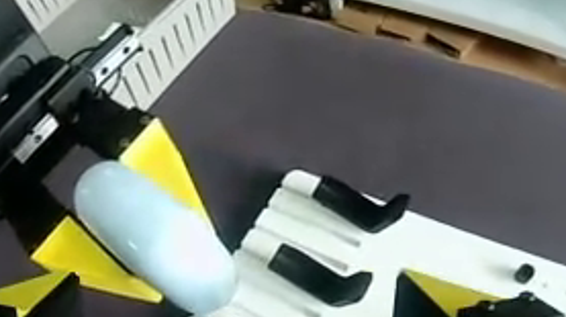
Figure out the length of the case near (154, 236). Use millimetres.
57mm
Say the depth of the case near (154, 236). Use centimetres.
11.1cm
